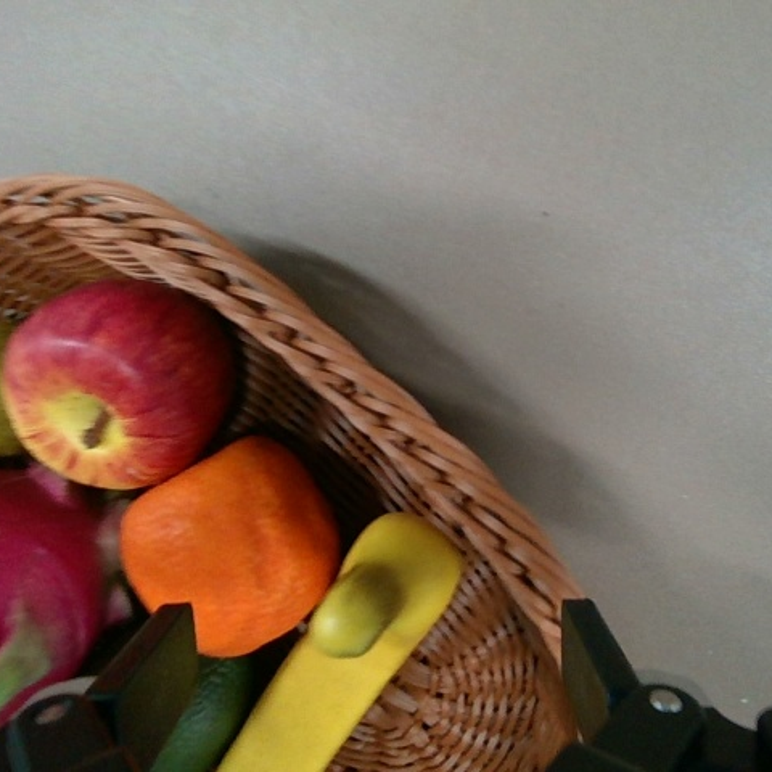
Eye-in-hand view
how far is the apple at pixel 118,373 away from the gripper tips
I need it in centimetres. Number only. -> 11.1
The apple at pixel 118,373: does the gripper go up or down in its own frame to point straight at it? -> up
